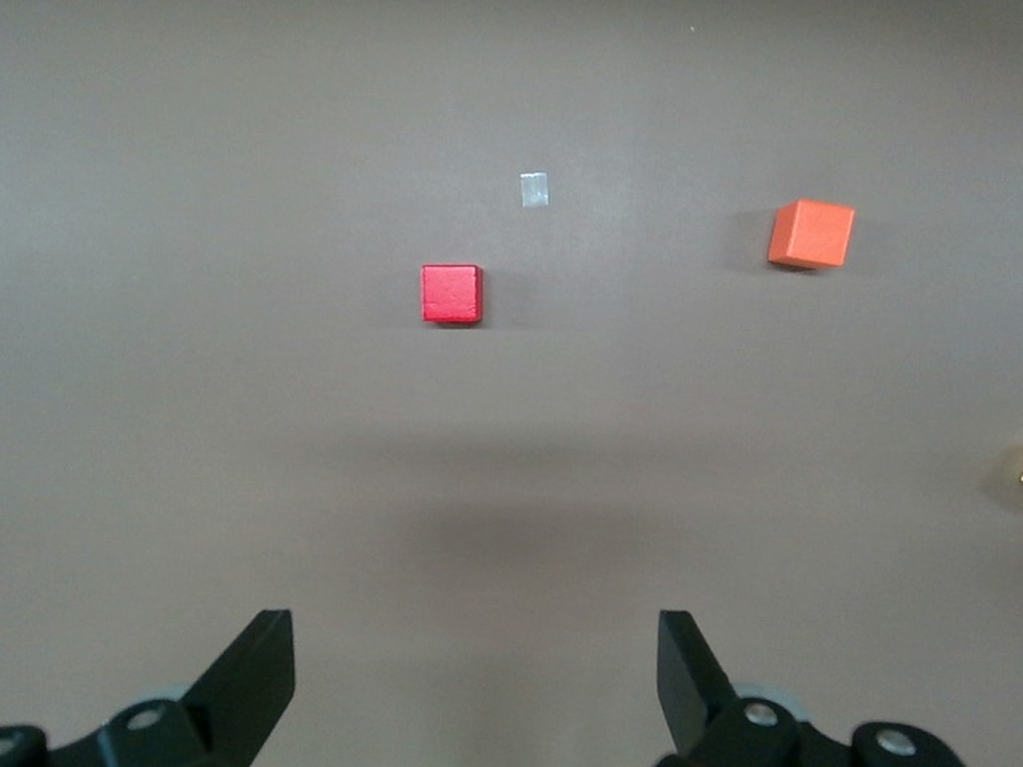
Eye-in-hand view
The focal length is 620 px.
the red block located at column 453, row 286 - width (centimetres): 5.2
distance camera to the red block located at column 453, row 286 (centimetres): 54.0
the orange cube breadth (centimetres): 6.2
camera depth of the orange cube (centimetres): 52.0
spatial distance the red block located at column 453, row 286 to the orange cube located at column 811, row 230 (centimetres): 30.8
